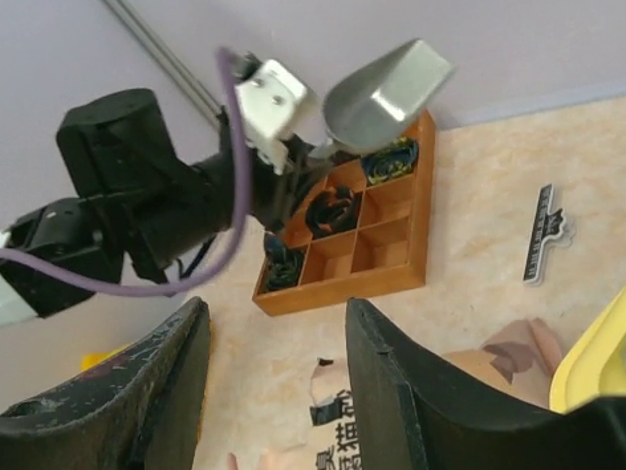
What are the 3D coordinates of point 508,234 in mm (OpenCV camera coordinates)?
(243, -1, 656)

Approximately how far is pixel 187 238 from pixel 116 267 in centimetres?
5.5

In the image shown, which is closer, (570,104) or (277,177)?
(277,177)

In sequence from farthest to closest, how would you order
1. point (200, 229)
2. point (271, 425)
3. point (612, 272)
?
point (271, 425) > point (612, 272) > point (200, 229)

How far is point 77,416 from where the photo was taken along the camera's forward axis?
2.65 inches

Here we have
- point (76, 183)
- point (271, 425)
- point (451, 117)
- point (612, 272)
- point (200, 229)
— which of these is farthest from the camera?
point (451, 117)

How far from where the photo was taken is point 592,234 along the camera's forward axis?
590 millimetres

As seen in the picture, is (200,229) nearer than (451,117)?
Yes

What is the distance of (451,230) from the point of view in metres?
0.717

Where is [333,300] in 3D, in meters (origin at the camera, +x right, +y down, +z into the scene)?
(0.029, 0.093, 0.741)

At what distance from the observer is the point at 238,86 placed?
35.2 centimetres

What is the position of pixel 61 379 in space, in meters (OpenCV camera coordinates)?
(-0.440, 0.252, 0.887)

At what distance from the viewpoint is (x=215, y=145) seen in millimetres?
1149

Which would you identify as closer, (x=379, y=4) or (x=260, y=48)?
(x=379, y=4)

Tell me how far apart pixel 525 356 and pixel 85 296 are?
386mm

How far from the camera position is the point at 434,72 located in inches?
20.16

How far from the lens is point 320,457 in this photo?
47.8 cm

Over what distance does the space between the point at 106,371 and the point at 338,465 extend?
0.416 meters

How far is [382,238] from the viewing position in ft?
2.463

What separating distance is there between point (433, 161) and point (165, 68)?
22.96 inches

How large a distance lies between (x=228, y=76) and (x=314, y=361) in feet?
1.488

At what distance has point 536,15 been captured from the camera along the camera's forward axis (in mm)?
695

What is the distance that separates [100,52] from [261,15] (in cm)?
32.3
